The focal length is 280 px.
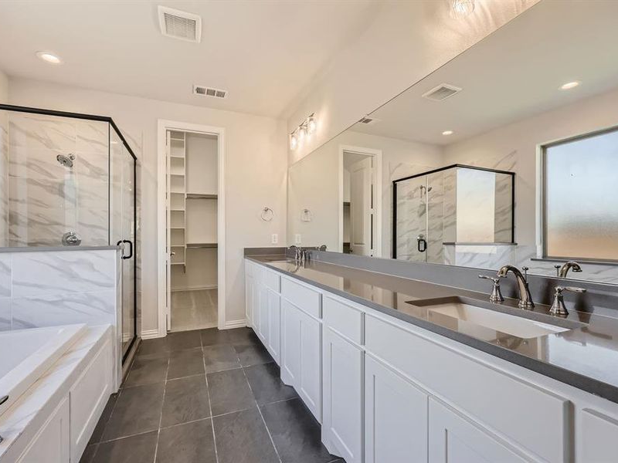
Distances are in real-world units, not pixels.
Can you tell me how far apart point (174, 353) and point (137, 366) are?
1.08 feet

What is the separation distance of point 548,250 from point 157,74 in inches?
123

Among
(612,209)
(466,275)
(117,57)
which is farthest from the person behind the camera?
(117,57)

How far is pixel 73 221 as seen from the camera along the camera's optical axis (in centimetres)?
239

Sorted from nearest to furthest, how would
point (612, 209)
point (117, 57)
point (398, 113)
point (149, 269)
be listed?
point (612, 209), point (398, 113), point (117, 57), point (149, 269)

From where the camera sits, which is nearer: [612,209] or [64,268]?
[612,209]

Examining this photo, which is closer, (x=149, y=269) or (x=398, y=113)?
(x=398, y=113)

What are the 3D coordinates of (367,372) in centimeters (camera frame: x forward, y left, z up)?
(113, -23, -57)

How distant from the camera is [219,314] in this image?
10.6ft

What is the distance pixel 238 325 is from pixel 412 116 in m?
2.85

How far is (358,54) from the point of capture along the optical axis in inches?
81.4

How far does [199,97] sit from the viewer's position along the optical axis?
296 cm

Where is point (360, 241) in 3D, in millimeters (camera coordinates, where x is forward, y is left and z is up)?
(2189, -399, -75)

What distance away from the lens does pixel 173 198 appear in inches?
180

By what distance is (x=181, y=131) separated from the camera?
311 cm

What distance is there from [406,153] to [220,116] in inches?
95.4

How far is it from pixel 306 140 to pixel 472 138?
1.88m

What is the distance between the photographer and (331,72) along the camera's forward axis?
8.02 feet

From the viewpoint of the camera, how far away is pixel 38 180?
240 cm

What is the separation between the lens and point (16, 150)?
2.38m

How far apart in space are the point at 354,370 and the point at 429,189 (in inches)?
41.6

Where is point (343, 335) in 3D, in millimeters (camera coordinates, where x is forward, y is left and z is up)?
(1286, -156, -481)

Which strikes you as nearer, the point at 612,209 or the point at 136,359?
the point at 612,209
